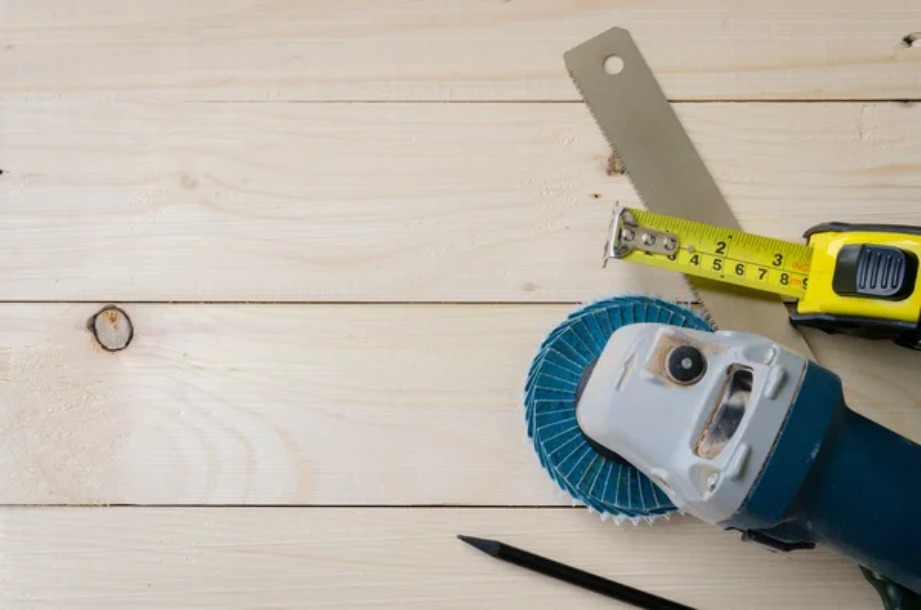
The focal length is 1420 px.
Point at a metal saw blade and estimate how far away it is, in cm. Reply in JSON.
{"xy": [668, 169], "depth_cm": 65.1}
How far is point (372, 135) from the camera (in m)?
0.657
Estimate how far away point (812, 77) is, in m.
0.658
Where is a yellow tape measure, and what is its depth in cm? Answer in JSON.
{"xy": [711, 252], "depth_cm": 62.6}
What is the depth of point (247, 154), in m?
0.658
